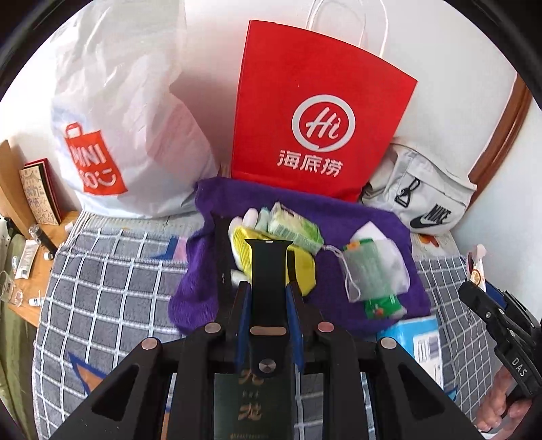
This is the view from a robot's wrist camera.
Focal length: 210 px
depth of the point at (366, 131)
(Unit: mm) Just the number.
239

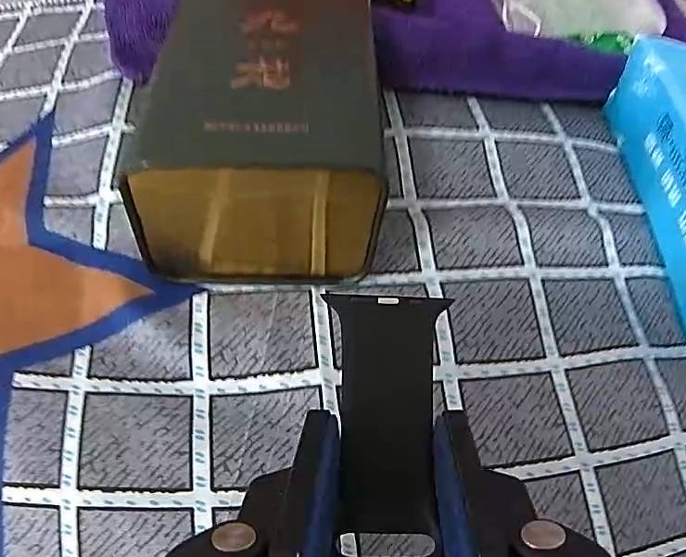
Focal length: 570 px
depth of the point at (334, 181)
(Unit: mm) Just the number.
163

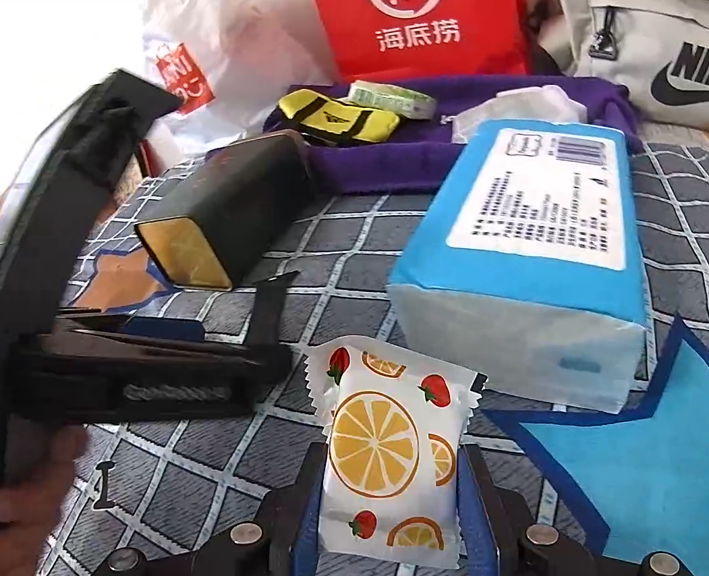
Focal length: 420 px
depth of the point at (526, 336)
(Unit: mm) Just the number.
129

